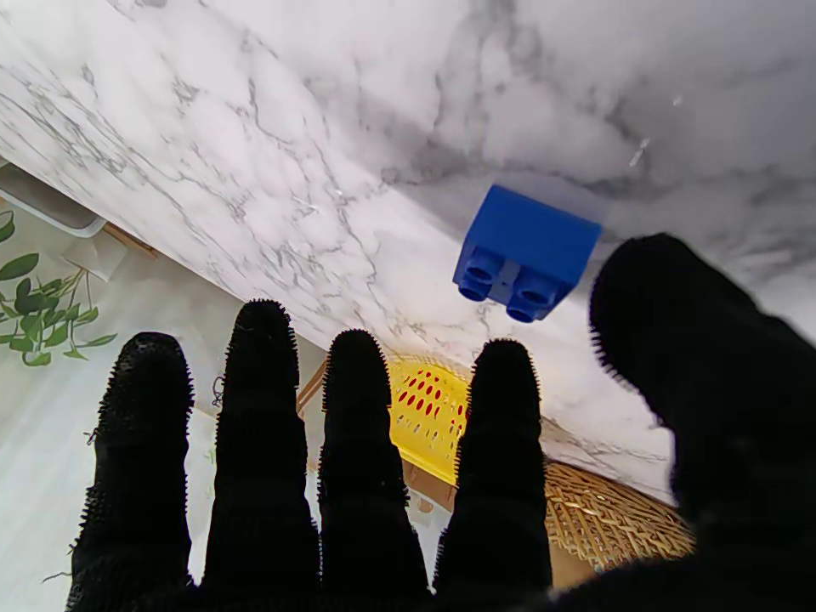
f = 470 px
> the blue block at x=529, y=243 how wide
[A] 31 mm
[B] 20 mm
[C] 48 mm
[D] 75 mm
[A] 31 mm
> Which lies at a shorter distance from the camera: the blue block at x=529, y=243 or the yellow basket at x=427, y=409?
[A] the yellow basket
[B] the blue block
[B] the blue block
